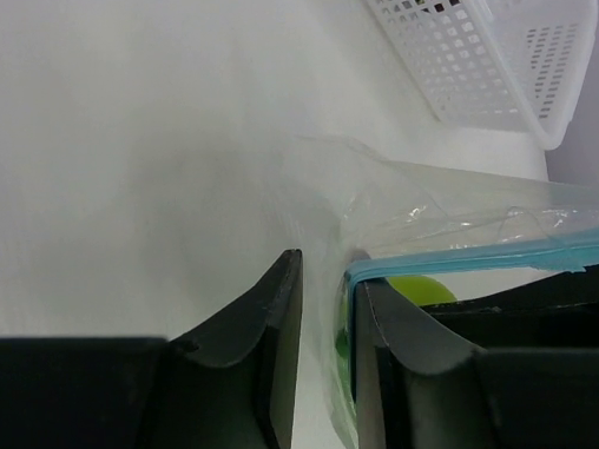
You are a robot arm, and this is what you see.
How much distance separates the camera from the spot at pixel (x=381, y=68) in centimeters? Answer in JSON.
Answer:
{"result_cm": 39.2}
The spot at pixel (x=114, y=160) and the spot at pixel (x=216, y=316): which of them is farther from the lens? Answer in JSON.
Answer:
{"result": "spot at pixel (x=114, y=160)"}
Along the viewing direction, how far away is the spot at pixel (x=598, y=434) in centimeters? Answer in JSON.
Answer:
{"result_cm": 3.0}
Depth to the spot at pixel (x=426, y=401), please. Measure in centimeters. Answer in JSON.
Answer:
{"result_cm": 4.5}
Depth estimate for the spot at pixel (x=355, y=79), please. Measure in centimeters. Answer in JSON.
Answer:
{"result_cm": 37.0}
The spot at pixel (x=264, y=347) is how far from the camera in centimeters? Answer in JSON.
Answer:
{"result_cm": 7.6}
